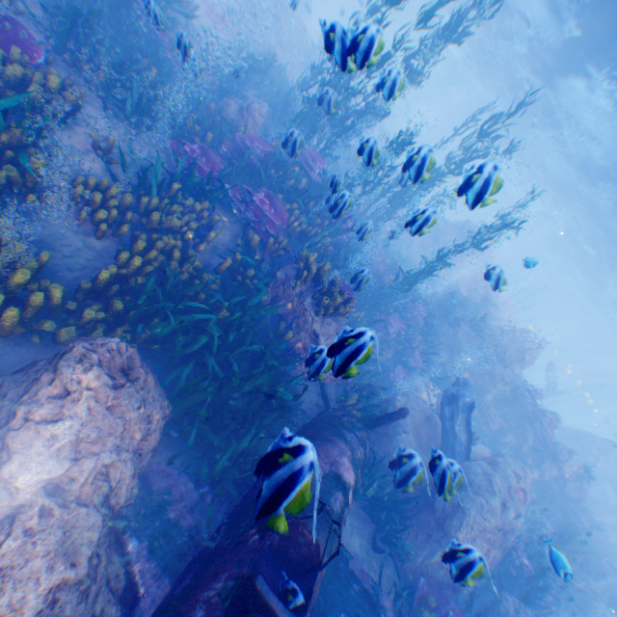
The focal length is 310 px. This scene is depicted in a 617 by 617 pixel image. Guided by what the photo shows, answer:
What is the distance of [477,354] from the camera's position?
16234 millimetres

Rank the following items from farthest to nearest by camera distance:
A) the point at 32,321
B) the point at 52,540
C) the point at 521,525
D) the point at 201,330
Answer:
the point at 521,525
the point at 201,330
the point at 32,321
the point at 52,540

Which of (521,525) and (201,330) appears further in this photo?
(521,525)

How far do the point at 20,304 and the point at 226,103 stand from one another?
31.3 feet

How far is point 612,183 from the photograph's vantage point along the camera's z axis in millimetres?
19625

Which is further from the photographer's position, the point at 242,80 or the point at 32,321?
the point at 242,80

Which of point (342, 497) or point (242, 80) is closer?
point (342, 497)

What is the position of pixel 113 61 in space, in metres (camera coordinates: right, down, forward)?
(-4.29, -5.43, 6.78)

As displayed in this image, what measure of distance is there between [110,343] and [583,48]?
75.0 feet

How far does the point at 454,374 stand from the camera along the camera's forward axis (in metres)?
15.1

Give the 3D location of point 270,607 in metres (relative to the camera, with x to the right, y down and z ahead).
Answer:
(-0.33, 2.59, 2.67)

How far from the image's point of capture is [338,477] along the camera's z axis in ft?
15.3

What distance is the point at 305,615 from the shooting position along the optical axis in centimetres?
298

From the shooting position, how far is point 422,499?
8141 millimetres

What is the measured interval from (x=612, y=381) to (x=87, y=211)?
6642 centimetres

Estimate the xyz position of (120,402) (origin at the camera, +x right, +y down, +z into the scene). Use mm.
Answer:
(-1780, 888, 2914)

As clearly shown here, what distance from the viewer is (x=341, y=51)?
12.8ft

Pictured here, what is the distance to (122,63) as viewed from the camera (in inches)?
287

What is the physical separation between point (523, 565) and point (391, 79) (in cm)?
1498

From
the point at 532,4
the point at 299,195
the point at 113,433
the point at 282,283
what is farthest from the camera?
the point at 532,4

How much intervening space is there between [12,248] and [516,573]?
52.1 ft

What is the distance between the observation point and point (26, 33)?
5137 millimetres

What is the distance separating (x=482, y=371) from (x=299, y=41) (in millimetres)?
26257
